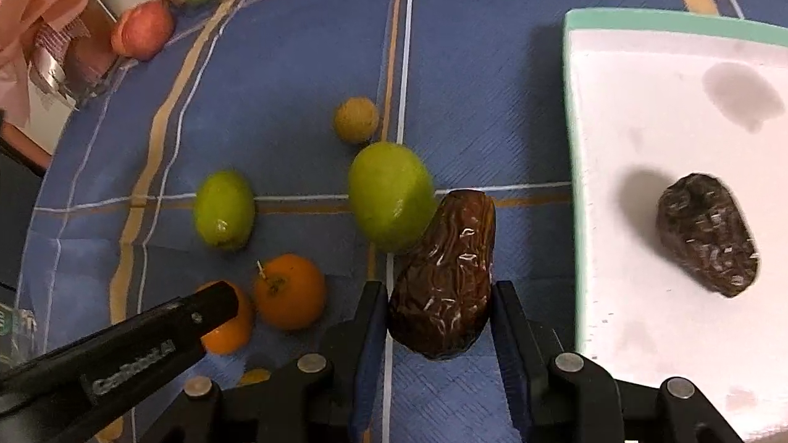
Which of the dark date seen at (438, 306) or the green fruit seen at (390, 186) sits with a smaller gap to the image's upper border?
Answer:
the green fruit
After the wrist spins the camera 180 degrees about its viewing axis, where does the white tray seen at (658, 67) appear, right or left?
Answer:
left
